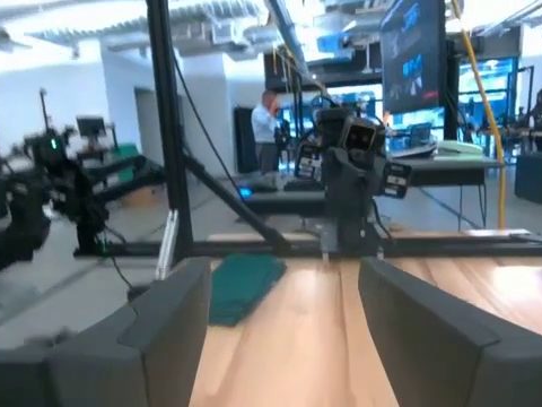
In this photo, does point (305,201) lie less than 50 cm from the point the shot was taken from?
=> Nope
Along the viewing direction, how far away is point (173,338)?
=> 7.0 cm
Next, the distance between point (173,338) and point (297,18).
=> 558.2 cm
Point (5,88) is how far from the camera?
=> 472.4 cm
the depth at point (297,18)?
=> 502.2 cm
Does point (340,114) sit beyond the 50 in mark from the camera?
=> Nope
